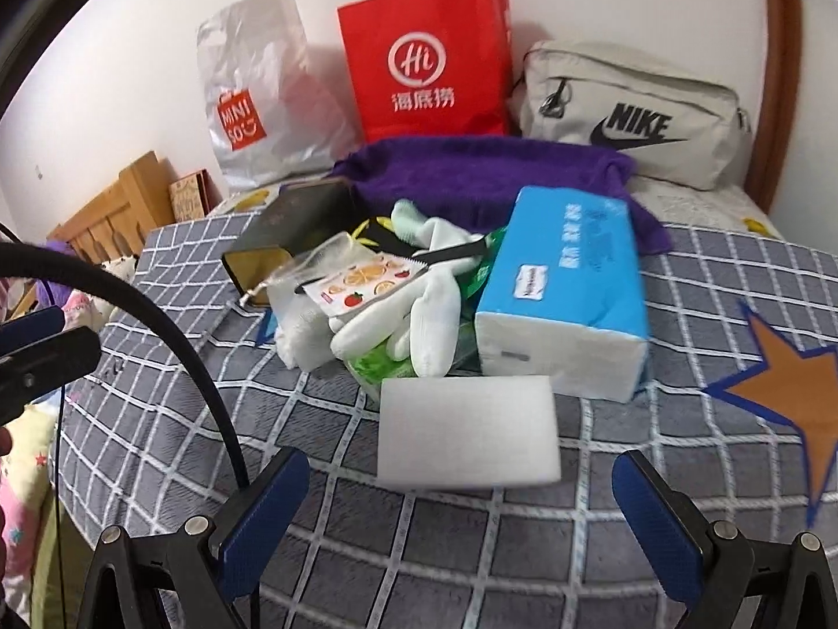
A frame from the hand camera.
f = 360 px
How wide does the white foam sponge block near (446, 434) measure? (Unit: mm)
Somewhere near 51 millimeters.

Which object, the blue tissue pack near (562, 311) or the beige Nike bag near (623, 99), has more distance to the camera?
The beige Nike bag, I'd say.

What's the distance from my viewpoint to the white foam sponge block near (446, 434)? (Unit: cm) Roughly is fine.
Around 16 centimeters.

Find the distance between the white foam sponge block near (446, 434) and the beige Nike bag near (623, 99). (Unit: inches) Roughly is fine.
Just about 19 inches.

